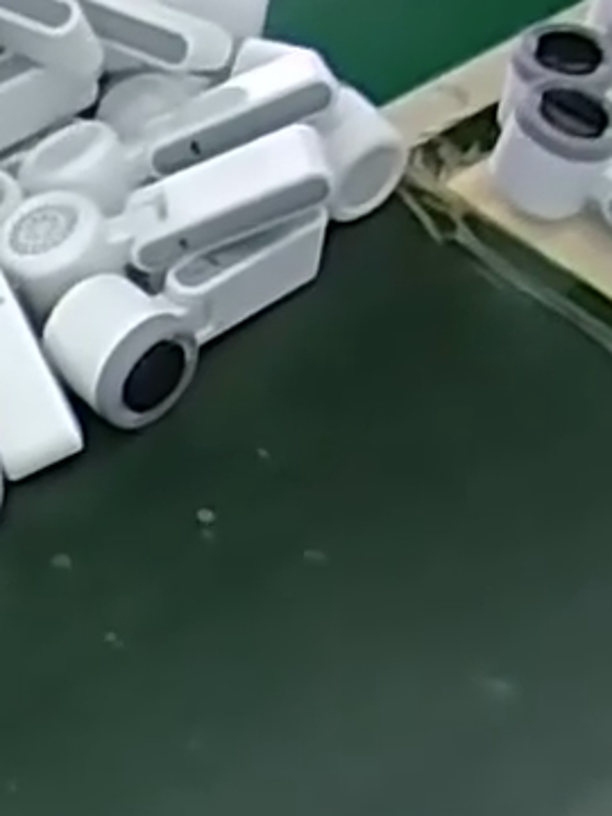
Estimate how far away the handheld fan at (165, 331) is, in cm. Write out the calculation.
Endpoints: (98, 417), (323, 209)
Physical size ≈ 15.0 cm
Size in the image = √((323 - 98)² + (417 - 209)²) = 306 px
Focal length ≈ 1470 px
Distance from the camera = focal length × physical size / size in the image = 1470 × 15.0 / 306 = 72.1 cm
